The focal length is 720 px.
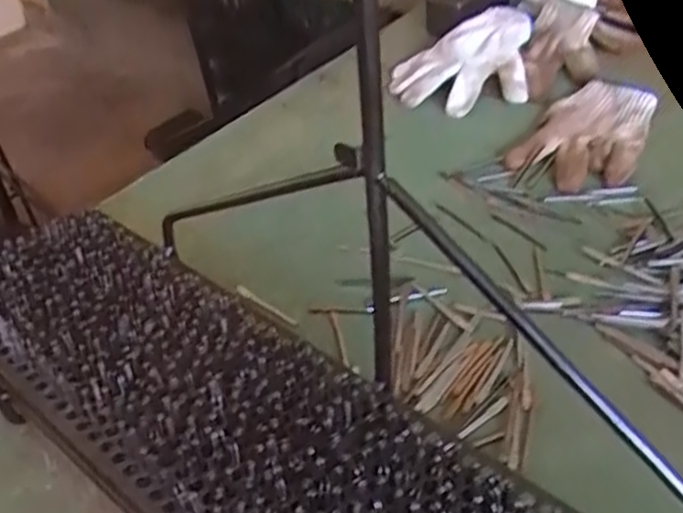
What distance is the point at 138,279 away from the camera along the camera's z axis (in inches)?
19.71

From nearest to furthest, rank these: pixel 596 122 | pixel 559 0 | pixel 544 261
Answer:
pixel 544 261, pixel 596 122, pixel 559 0

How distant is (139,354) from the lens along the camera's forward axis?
0.44m

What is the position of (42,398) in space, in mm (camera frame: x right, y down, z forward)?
(-187, 88, 447)

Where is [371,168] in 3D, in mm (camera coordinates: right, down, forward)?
(14, -40, 327)

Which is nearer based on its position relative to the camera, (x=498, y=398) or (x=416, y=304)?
(x=498, y=398)

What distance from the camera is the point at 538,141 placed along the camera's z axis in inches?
28.19

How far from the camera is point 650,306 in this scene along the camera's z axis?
1.806 feet

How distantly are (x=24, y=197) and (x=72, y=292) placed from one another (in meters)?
1.09

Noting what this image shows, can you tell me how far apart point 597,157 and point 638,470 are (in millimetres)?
341

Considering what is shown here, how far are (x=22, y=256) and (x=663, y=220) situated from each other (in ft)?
1.73

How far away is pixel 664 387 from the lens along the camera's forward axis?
49.7 cm

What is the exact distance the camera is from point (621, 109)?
75.0 centimetres

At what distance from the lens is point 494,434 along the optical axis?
47.7cm

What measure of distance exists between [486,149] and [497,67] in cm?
10.2

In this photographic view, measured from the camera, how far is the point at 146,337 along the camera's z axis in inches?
17.73

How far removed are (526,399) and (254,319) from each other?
0.20 metres

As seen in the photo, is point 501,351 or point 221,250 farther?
point 221,250

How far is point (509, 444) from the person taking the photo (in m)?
0.47

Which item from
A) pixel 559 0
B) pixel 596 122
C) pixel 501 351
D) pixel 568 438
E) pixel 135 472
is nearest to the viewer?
pixel 135 472

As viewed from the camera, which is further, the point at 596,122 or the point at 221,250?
the point at 596,122

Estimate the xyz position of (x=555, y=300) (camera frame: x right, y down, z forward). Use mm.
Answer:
(168, 34, 564)

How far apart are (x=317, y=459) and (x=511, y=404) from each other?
0.570 ft
